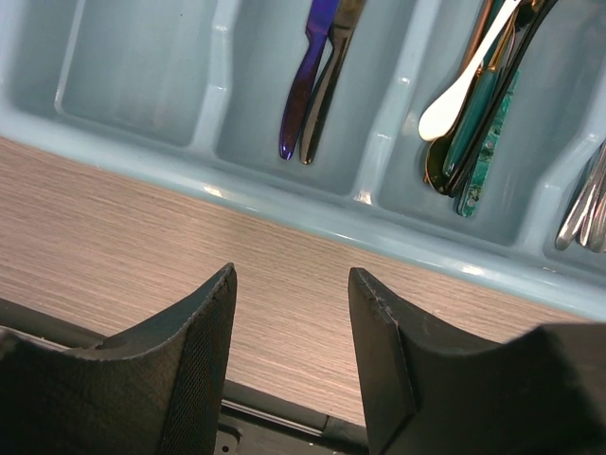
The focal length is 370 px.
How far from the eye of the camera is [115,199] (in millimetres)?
325

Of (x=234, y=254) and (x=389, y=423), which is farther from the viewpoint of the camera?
(x=234, y=254)

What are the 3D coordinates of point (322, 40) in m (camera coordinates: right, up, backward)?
(0.015, 0.151, -0.295)

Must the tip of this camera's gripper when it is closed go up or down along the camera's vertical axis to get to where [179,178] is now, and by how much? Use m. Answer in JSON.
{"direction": "up", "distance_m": 0.049}

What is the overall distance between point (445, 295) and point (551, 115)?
0.157m

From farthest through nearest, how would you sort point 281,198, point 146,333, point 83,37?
point 83,37 > point 281,198 > point 146,333

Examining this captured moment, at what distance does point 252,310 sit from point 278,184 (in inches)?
5.14

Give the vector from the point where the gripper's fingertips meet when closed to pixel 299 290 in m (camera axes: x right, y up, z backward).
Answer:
(0.000, -0.034, -0.171)

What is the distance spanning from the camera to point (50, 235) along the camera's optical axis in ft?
1.087

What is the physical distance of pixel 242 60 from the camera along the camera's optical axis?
11.77 inches

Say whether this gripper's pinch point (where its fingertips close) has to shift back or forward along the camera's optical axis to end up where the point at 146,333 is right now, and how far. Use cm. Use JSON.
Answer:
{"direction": "back", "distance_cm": 6.5}

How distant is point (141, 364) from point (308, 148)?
0.259 m

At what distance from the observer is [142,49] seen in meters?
0.297

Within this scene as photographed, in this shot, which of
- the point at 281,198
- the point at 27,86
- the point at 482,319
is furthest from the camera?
the point at 482,319

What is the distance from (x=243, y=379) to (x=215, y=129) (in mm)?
215

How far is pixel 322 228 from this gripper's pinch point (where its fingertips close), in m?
0.077

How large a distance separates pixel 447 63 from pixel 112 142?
0.251m

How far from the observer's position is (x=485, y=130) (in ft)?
0.895

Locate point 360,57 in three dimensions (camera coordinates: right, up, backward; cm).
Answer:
(4.5, 13.8, -29.6)

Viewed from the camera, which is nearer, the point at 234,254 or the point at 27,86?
the point at 27,86

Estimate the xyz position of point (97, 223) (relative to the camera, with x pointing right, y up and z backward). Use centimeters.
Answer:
(-18.4, 0.6, -32.8)

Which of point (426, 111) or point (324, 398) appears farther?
point (324, 398)

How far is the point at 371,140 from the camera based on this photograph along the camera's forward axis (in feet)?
0.834

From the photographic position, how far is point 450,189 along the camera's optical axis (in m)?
0.283

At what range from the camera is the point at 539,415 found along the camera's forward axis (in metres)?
0.040

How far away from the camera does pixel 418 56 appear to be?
226mm
